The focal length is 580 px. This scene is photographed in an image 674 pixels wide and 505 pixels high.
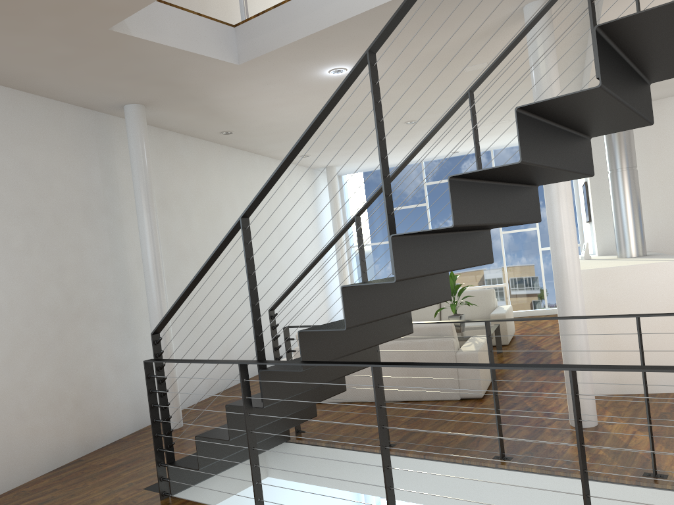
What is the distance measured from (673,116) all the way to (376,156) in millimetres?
3514

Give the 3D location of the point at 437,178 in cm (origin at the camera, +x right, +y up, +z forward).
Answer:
(148, 132, 863)

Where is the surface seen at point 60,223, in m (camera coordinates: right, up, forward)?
(-1.85, 0.30, 3.90)

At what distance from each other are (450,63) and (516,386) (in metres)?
2.42

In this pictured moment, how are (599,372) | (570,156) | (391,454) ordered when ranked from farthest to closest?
(599,372), (391,454), (570,156)

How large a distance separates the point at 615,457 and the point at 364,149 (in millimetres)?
5030

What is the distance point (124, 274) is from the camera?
4.42m

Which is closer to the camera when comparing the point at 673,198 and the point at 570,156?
the point at 570,156

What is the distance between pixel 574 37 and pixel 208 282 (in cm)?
361

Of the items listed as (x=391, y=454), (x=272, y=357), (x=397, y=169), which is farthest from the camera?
(x=272, y=357)

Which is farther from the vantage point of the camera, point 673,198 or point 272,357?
point 272,357

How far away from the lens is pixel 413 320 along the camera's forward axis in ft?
22.8

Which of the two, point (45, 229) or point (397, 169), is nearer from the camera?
point (397, 169)

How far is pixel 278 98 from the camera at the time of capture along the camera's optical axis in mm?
4540

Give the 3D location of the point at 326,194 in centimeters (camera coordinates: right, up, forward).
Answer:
(-15, 107, 854)

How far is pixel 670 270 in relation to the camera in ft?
12.2

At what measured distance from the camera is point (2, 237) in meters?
3.48

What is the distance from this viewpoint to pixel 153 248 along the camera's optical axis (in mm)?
4271

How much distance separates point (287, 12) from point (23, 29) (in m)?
1.41

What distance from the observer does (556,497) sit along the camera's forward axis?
8.93 feet

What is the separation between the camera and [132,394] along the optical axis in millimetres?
4366

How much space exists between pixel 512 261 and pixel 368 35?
5.52m

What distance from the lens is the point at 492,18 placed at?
343 cm
